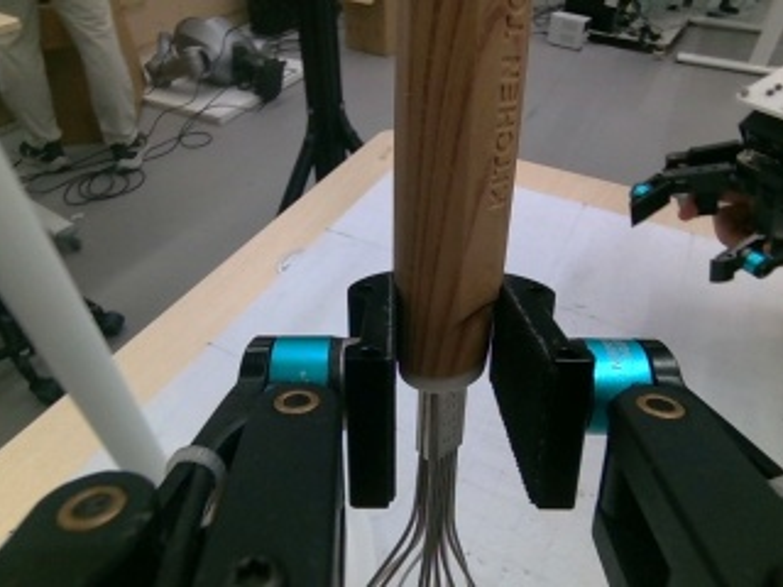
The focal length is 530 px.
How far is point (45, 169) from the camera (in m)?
1.92
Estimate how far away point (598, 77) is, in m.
2.70
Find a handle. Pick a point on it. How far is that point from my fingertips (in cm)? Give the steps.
Where the fingertips would meet: pixel (439, 328), depth ≈ 11.4 cm
Handle: pixel (463, 35), depth ≈ 7.8 cm
Ahead = object depth - fingertip depth = 7.8 - 11.4 = -3.6 cm
Right of the fingertips ≈ 0.1 cm
Down from the fingertips ≈ -4.6 cm
Straight-line distance = √(ahead² + right² + down²) = √((-3.6)² + 0.1² + (-4.6)²) = 5.8 cm
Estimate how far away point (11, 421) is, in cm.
117.1
